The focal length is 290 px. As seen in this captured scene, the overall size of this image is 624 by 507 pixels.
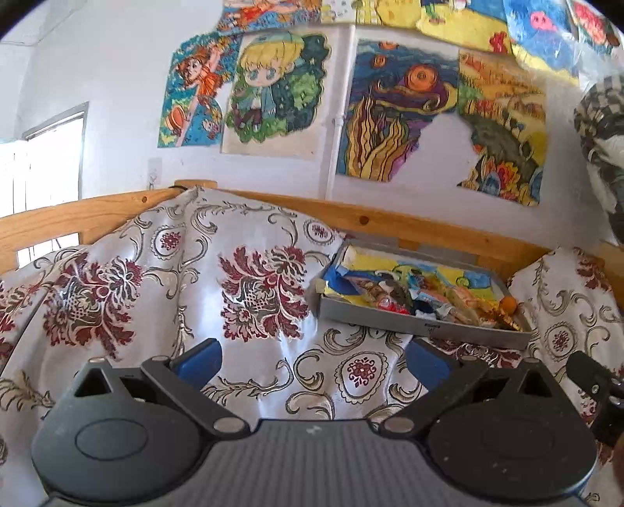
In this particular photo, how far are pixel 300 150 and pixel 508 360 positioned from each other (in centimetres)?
61.4

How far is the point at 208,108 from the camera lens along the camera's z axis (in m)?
0.668

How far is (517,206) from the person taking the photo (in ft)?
1.884

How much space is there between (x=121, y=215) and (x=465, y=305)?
0.649 meters

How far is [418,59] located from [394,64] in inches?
2.50

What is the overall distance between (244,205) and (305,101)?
33.0 cm

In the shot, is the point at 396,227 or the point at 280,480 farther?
the point at 396,227

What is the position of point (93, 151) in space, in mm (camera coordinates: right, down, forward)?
(-844, -454, 792)

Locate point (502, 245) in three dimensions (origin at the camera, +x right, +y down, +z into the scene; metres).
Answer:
(0.421, -0.057, 0.548)

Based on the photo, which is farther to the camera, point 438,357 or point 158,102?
point 158,102

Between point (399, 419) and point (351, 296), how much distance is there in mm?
403

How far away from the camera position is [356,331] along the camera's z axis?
42.4cm

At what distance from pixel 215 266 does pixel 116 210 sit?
270mm

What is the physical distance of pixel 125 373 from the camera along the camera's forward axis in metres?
0.077

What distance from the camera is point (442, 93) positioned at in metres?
0.542

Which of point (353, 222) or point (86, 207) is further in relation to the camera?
point (353, 222)

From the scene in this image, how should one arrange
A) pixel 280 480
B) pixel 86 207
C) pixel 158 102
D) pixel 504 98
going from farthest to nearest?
pixel 158 102 > pixel 504 98 > pixel 86 207 > pixel 280 480

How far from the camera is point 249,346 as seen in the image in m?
0.354

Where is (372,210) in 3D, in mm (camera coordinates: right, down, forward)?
(122, -127, 599)

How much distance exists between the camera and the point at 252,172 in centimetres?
69.5

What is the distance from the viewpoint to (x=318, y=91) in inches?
23.72

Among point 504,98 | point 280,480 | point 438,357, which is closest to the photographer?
point 280,480

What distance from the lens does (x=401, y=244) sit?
0.605m
